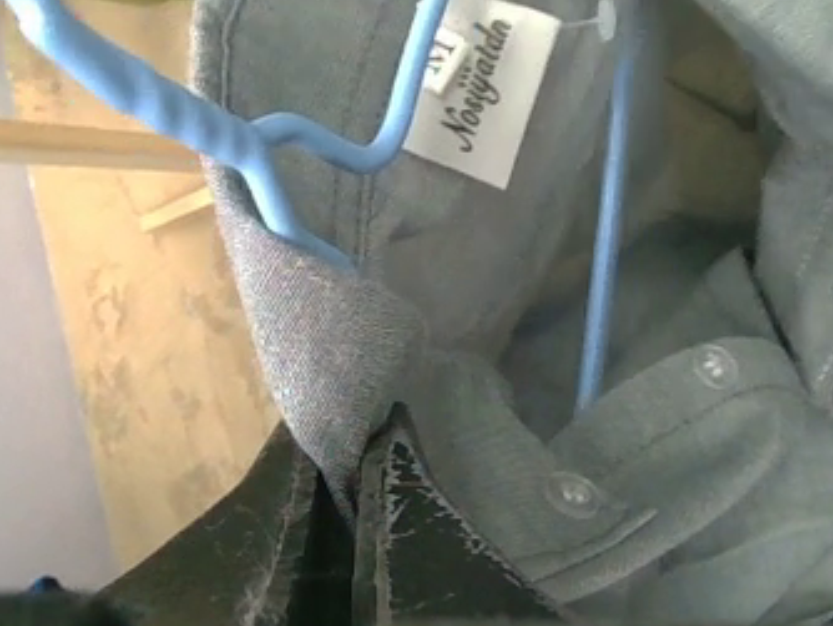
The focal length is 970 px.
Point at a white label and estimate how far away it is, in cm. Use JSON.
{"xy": [470, 128], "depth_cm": 17.3}
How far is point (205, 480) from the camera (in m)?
0.686
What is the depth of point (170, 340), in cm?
69.8
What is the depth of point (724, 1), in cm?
17.8
